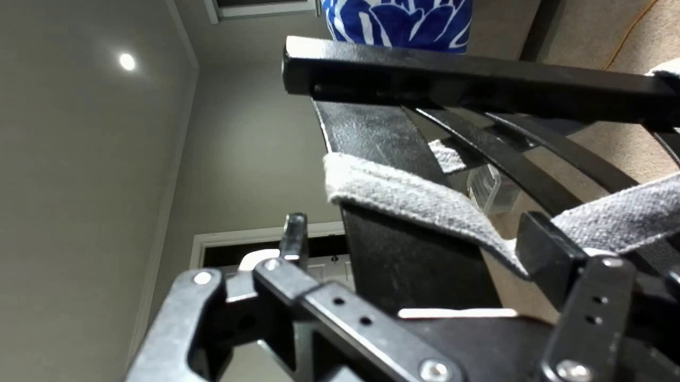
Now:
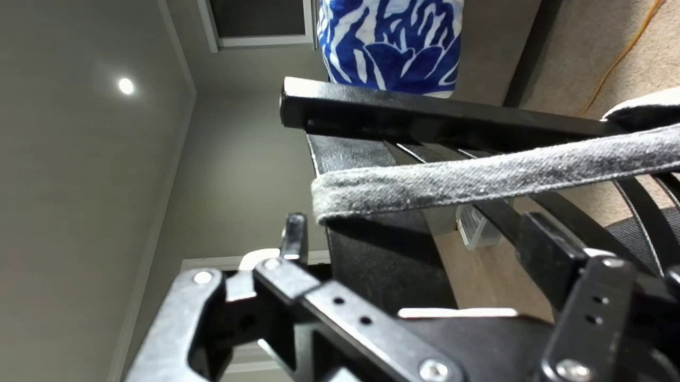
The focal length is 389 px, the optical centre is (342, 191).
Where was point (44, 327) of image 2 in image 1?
[65, 304]
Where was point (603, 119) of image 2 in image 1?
[649, 73]
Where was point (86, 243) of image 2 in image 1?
[100, 221]
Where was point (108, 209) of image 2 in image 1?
[118, 187]
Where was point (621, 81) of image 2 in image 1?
[645, 36]
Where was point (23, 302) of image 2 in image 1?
[43, 281]
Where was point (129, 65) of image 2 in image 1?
[130, 40]
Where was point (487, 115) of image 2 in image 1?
[517, 72]
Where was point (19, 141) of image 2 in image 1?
[24, 122]
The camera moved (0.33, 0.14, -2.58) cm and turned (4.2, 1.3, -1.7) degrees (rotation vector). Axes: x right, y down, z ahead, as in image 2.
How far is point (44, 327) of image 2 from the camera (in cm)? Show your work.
Match in image 1: (65, 304)
Lens distortion: small
Corrected for the turn = (65, 304) rotated by (-4.2, -1.3, 1.7) degrees = (41, 329)
Parallax in x = 41 − 44 = -3 px, too small to triangulate
Depth by eye ≈ 220.5 cm
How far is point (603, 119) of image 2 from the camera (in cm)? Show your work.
Match in image 1: (649, 73)
Lens distortion: small
Corrected for the turn = (649, 73) rotated by (-4.2, -1.3, 1.7) degrees = (632, 114)
Parallax in x = 632 − 603 = 29 px
Pixels from centre = 632 − 342 = 290 px
Depth = (focal length × move right − pixels from centre × move ahead) / parallax = (389 × 0.33 − 290 × (-2.58)) / 29 = (128.37 − (-748.2)) / 29 = 876.57 / 29 = 30.2 cm
